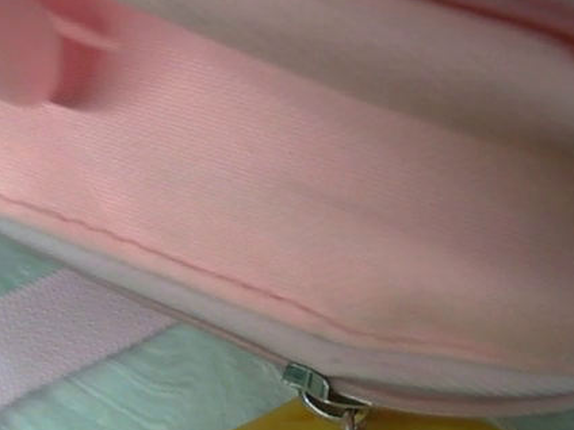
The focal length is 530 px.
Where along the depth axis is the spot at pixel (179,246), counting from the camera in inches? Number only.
2.6

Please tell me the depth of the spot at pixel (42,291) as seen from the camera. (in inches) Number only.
5.1

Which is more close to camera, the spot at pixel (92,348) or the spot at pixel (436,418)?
spot at pixel (436,418)

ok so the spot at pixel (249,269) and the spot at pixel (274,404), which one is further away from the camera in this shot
spot at pixel (274,404)

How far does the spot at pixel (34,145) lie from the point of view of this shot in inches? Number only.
2.9

